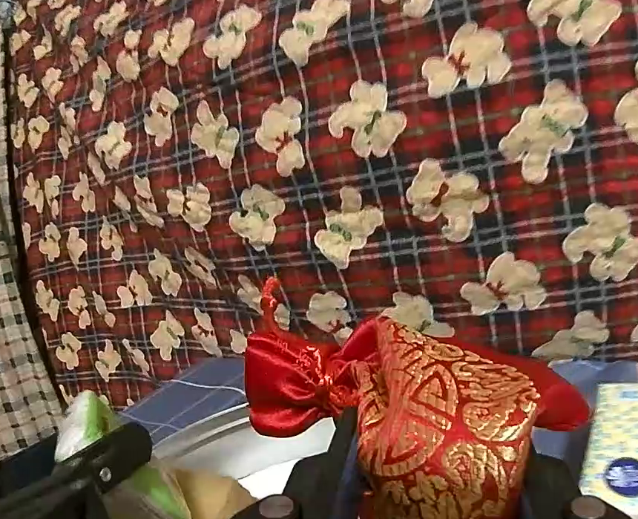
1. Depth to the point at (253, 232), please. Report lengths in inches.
around 19.9 inches
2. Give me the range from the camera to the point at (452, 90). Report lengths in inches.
around 14.1 inches
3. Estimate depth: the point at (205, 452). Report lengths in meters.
around 0.314 meters
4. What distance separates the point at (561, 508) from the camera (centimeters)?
around 6.7 centimeters
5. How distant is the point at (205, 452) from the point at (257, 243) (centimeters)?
around 24.9 centimeters
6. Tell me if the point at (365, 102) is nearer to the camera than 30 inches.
yes
